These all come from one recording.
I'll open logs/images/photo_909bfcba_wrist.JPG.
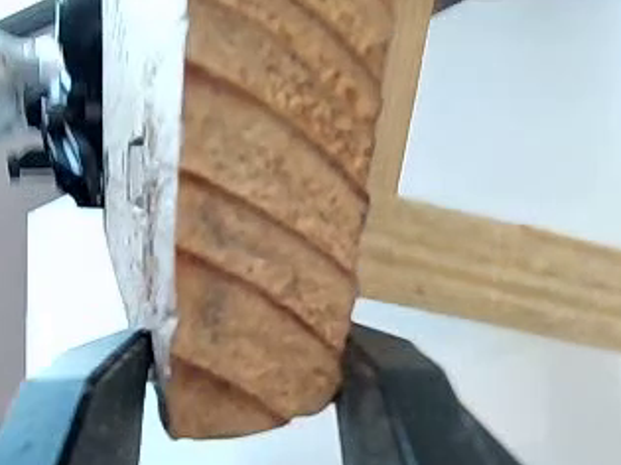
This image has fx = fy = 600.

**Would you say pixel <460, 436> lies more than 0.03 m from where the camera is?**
Yep.

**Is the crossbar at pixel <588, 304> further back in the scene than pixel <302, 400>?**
Yep.

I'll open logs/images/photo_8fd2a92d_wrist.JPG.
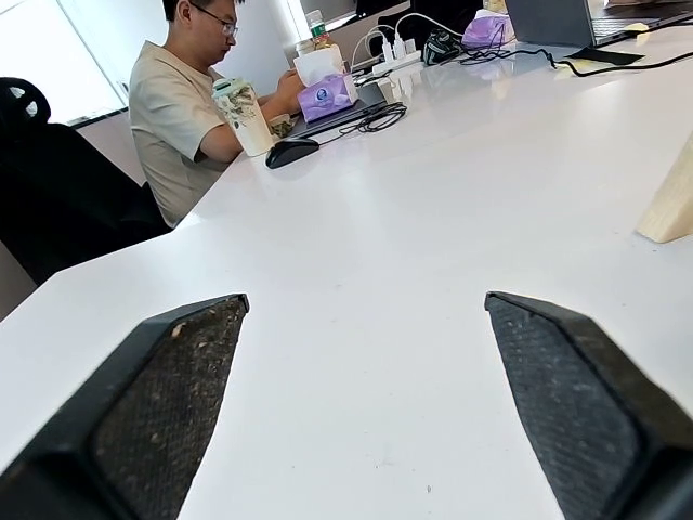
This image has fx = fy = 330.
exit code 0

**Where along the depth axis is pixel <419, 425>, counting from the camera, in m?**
Approx. 0.15 m.

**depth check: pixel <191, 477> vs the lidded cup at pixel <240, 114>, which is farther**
The lidded cup at pixel <240, 114>.

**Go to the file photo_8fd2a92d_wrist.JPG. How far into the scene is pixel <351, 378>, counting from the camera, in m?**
Approx. 0.19 m.

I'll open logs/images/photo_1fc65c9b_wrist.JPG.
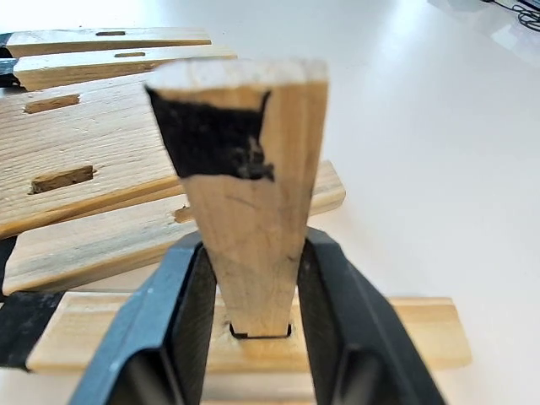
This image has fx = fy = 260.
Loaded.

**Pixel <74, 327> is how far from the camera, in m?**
Approx. 0.11 m.

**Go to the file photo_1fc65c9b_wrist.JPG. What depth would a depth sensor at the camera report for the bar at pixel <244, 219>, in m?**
Approx. 0.06 m.

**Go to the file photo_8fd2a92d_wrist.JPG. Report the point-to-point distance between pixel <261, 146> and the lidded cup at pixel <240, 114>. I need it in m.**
Approx. 0.07 m.

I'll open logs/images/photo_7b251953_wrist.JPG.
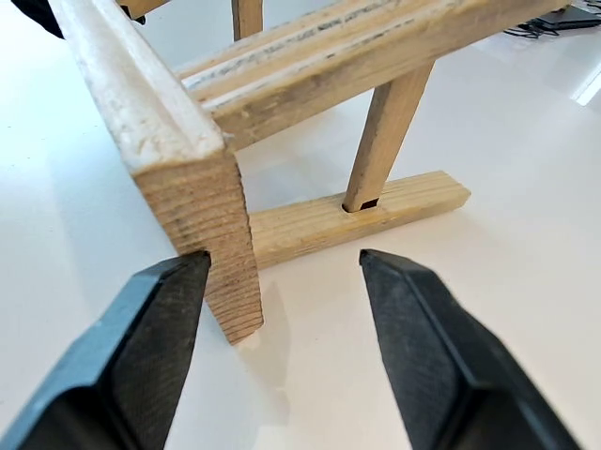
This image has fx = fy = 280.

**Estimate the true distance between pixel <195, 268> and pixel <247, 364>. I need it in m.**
Approx. 0.10 m.

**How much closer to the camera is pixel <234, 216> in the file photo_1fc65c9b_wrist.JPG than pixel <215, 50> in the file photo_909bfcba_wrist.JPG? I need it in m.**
0.02 m.

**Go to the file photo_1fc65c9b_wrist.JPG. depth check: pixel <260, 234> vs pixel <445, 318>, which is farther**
Pixel <445, 318>.

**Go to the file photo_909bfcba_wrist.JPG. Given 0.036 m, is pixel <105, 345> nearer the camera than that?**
Nope.

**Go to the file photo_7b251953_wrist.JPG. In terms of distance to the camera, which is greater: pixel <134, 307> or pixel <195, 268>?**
Pixel <195, 268>.

